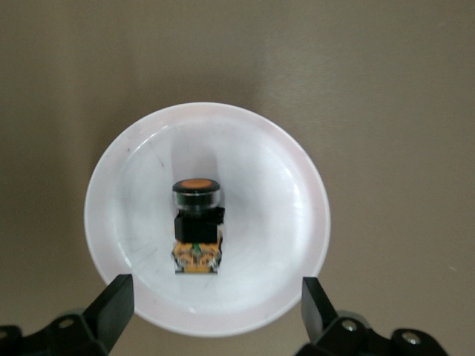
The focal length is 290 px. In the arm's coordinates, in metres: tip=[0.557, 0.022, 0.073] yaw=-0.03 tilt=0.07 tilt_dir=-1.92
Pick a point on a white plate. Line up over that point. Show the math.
White plate: pixel (276, 202)
Spot straight below the gripper: (227, 236)
Gap right in the picture ≈ 0.040 m
Gap up in the picture ≈ 0.028 m
Picture right, in the arm's axes = (cos(yaw), sin(yaw)) = (cos(-0.03), sin(-0.03)) = (1.000, -0.030)
Picture up, in the arm's axes = (-sin(yaw), cos(yaw)) = (0.030, 1.000)
Move = gap right · picture right + gap up · picture up = 0.040 · (1.000, -0.030) + 0.028 · (0.030, 1.000) = (0.041, 0.027) m
New position = tip + move = (0.557, 0.022) + (0.041, 0.027) = (0.598, 0.049) m
Distance to move = √(0.041² + 0.027²) = 0.049 m
Already lined up (within 0.02 m)? 0.049 ≥ 0.02, so no
